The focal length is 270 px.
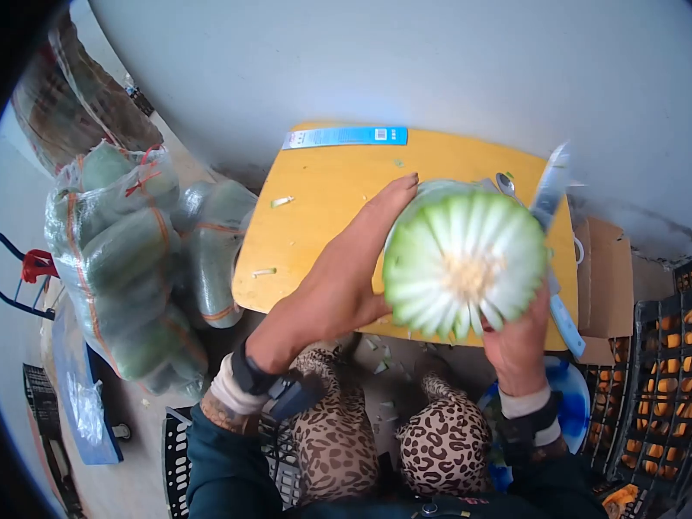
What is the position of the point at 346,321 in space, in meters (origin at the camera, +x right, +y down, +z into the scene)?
(0.000, 0.048, 0.206)

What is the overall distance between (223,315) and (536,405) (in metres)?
0.579

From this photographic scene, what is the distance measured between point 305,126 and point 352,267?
0.450 metres

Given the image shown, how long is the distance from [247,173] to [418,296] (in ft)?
2.536

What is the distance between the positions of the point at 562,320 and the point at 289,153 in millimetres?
578

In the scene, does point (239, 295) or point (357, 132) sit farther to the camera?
point (357, 132)

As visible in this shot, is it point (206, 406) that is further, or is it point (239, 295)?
point (239, 295)

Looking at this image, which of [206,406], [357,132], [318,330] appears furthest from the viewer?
[357,132]

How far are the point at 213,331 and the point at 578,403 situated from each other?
0.966 m

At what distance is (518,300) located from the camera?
16.2cm

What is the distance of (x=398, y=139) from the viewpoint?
0.470 meters

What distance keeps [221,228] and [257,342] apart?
1.270 feet

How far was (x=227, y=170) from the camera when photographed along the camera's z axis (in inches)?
30.25

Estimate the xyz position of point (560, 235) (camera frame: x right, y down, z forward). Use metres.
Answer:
(0.383, -0.048, 0.363)

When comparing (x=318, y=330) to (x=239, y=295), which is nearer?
(x=318, y=330)

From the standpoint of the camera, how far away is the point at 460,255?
0.502 ft

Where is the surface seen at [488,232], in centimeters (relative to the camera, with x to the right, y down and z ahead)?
(8.6, -1.7, 14.4)

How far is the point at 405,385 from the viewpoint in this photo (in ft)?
1.954

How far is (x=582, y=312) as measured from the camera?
1.223ft

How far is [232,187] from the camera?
0.614 m

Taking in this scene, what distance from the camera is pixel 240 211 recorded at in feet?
1.921

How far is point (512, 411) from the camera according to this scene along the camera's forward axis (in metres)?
0.210

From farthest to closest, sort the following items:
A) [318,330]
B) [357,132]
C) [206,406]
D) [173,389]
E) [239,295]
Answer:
[173,389], [357,132], [239,295], [206,406], [318,330]
